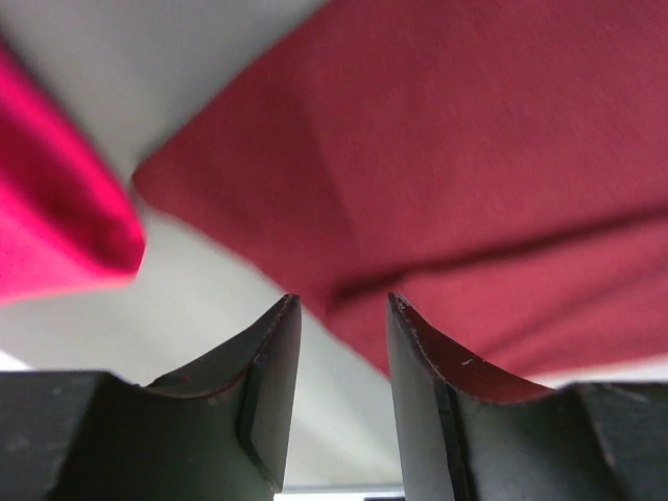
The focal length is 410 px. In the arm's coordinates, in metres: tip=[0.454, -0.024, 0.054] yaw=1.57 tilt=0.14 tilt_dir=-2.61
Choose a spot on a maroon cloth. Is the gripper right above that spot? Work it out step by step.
Maroon cloth: pixel (460, 156)
Spot straight below the gripper: (348, 243)
Error right in the picture: about 0.038 m
Error up in the picture: about 0.044 m
Picture right, in the arm's axes = (cos(yaw), sin(yaw)) = (cos(1.57), sin(1.57)) = (0.001, 1.000)
Picture up, in the arm's axes = (-sin(yaw), cos(yaw)) = (-1.000, 0.001)
Move = error right * picture right + error up * picture up = 0.038 * (0.001, 1.000) + 0.044 * (-1.000, 0.001) = (-0.044, 0.038) m
Goal = tip + move = (0.454, -0.024) + (-0.044, 0.038) = (0.410, 0.014) m
Length of the move = sqrt((-0.044)^2 + 0.038^2) = 0.058 m
Lined up (within 0.02 m)? 0.058 >= 0.02, so no
